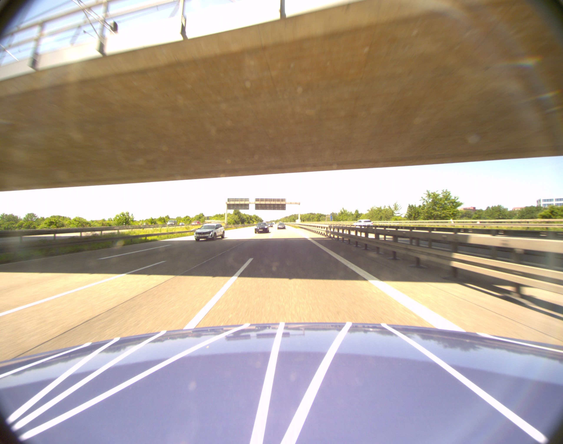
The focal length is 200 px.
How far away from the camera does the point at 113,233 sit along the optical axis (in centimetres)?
2049

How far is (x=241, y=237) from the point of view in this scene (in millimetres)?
23275

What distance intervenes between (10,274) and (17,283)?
2534mm

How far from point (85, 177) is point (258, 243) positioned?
14.7m

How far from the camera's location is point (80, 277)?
6821mm

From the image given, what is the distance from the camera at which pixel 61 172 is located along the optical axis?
14102mm

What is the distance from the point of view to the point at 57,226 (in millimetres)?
30462

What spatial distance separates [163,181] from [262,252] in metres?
12.4

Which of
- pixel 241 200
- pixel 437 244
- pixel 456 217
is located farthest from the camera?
pixel 241 200

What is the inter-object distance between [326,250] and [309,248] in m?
1.34

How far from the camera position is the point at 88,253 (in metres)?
13.3

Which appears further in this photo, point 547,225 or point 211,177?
point 547,225

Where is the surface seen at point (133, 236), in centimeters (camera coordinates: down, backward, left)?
(132, -2139, 1611)

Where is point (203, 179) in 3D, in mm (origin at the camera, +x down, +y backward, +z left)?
(-3734, -16349, 6538)

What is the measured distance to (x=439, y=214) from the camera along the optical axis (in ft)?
106

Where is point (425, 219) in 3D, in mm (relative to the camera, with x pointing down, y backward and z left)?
(-930, -37407, -27096)

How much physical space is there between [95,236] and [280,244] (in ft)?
54.0

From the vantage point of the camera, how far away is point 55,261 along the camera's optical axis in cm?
1032

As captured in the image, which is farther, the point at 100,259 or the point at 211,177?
the point at 211,177

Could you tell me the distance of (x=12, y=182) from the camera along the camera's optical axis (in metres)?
17.2

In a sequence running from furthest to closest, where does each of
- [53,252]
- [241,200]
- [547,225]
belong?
[241,200] > [547,225] > [53,252]

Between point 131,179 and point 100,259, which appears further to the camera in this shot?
point 131,179

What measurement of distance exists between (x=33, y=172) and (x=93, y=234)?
5.77m
